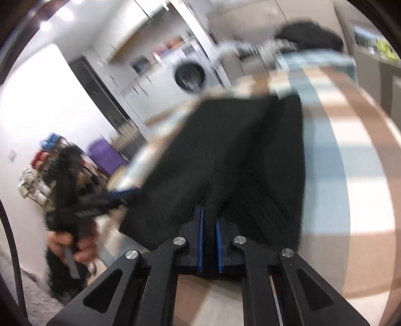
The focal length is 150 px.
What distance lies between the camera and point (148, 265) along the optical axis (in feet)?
0.208

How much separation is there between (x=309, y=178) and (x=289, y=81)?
0.350m

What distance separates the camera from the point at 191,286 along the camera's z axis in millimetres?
136

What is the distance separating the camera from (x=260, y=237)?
127 millimetres

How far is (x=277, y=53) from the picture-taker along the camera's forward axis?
3.546 ft

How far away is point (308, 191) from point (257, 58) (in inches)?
71.11

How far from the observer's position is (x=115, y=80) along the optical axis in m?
2.318

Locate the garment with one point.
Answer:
(226, 155)

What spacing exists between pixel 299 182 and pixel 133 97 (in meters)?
3.152

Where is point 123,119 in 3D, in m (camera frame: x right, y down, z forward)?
(-1.743, -1.118, 2.731)

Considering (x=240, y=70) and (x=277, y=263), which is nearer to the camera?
(x=277, y=263)

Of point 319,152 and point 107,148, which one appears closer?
point 319,152

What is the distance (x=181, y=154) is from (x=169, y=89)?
2.382 metres

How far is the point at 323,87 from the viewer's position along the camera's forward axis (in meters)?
0.243

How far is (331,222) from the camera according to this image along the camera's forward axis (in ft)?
0.350

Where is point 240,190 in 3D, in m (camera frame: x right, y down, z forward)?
(0.038, 0.019, 0.169)

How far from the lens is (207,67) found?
5.492ft

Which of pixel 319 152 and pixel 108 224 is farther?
pixel 108 224
